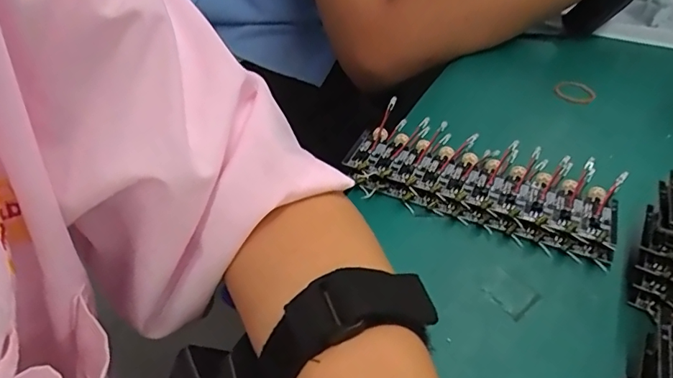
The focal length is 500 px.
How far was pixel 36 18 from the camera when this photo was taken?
0.542 feet

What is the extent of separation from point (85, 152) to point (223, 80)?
6.1 cm

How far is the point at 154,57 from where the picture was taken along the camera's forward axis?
7.16 inches

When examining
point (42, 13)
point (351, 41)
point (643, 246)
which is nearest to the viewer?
point (42, 13)

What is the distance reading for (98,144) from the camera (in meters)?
0.18

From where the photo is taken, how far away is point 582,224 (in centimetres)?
28.8

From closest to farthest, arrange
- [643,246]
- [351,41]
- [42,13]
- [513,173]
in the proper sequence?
[42,13]
[643,246]
[513,173]
[351,41]

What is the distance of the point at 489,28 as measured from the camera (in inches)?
19.96

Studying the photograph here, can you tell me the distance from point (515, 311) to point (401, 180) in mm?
104

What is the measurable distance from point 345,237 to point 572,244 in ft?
0.49

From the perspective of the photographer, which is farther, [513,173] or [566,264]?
[513,173]

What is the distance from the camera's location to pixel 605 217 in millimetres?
294

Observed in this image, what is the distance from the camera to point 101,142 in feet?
0.60

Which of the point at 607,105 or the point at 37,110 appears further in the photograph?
the point at 607,105

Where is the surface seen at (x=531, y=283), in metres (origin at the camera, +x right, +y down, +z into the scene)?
(0.106, 0.051, 0.275)

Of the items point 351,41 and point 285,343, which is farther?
point 351,41

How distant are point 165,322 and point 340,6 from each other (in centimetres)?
35.5

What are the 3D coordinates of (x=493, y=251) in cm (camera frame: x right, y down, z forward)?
(9.1, 3.6, 29.1)

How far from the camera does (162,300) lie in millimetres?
224

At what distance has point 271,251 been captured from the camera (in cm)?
20.7

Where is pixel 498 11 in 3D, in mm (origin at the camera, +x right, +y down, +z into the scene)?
(164, -179, 509)

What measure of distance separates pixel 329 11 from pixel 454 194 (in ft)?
0.90

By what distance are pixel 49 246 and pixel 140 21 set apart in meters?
0.09
